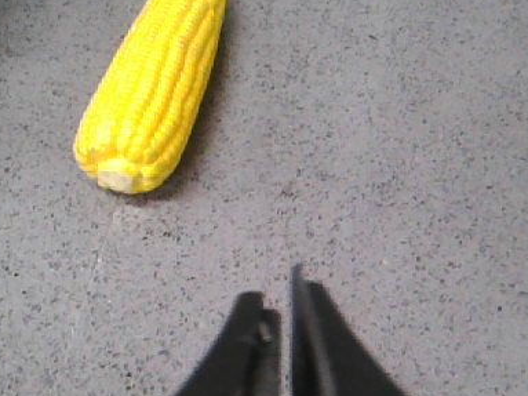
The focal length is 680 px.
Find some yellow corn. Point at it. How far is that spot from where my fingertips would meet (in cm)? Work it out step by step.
Where the fingertips would meet: pixel (287, 340), depth ≈ 11.7 cm
Yellow corn: pixel (141, 115), depth ≈ 31.9 cm
Ahead = object depth - fingertip depth = 31.9 - 11.7 = 20.2 cm
Right of the fingertips ≈ -6.3 cm
Down from the fingertips ≈ -5.0 cm
Distance = sqrt(ahead^2 + right^2 + down^2) = sqrt(20.2^2 + (-6.3)^2 + (-5.0)^2) = 21.7 cm
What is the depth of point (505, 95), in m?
0.395
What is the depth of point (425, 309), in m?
0.306
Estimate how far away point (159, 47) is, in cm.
34.7
